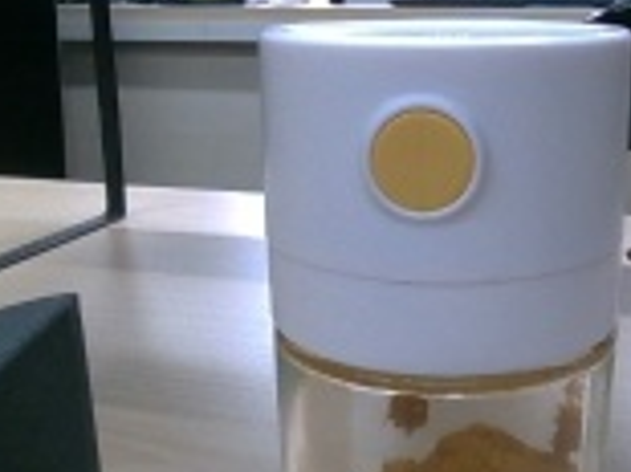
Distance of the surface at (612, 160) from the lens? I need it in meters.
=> 0.144 m
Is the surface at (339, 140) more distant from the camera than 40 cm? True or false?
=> false
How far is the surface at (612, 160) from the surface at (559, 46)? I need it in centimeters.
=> 2.4 cm
